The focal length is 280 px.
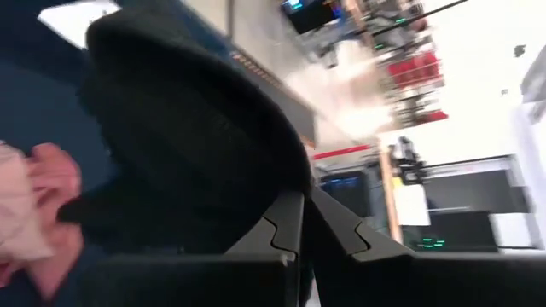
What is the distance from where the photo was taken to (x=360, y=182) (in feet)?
7.706

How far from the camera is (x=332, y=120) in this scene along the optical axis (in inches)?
130.39

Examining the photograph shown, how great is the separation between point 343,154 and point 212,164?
99.83 inches

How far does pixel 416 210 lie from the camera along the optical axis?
2.108 m

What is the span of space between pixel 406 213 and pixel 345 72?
2534 mm

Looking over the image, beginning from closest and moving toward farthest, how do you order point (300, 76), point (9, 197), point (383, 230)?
point (9, 197) → point (383, 230) → point (300, 76)

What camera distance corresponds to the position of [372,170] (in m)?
2.411

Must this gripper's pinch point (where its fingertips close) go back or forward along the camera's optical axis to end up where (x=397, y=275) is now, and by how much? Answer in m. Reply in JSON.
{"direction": "back", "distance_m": 0.072}

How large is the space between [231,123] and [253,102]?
0.049 ft

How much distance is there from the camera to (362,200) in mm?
2281

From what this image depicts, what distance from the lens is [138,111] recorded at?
0.428ft

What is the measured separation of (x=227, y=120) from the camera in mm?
118

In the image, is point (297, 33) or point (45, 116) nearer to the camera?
point (45, 116)

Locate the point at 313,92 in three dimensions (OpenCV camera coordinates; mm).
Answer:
(435, -680, 3048)

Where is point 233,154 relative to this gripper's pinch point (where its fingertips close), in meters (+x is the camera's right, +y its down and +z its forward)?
(-0.028, -0.018, 0.013)

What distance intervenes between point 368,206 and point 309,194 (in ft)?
7.602

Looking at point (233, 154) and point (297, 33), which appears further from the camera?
point (297, 33)

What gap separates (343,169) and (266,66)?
113.5 cm

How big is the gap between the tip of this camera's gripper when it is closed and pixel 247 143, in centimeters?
3.3

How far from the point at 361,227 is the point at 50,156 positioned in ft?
1.608

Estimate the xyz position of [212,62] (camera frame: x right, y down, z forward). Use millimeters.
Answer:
(-25, -37, 110)

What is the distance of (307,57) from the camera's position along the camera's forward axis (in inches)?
123.33

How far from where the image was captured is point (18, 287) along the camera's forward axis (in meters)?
0.350

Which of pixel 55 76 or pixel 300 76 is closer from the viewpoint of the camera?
pixel 55 76

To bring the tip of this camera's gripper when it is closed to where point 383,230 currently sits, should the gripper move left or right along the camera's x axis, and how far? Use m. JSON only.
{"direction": "right", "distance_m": 0.849}

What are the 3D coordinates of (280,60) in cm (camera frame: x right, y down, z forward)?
(5.8, -88.3, 259.3)

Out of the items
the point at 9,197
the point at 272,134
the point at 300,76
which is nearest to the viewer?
the point at 272,134
